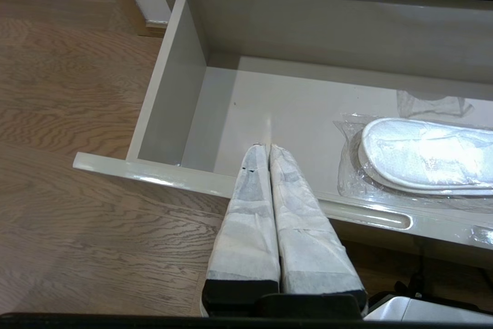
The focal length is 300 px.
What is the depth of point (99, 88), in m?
1.077
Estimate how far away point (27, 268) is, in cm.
94.6
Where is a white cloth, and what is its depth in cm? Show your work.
Position in the image: (427, 158)
Edge pixels: (442, 194), (450, 125)
Apparent span = √((450 − 442)² + (194 − 125)²) = 69 px
Real span ≈ 11.3 cm
Distance from the camera = focal length × real span / apparent span = 300 × 11.3 / 69 = 49.1 cm
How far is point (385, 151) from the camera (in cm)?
46.4
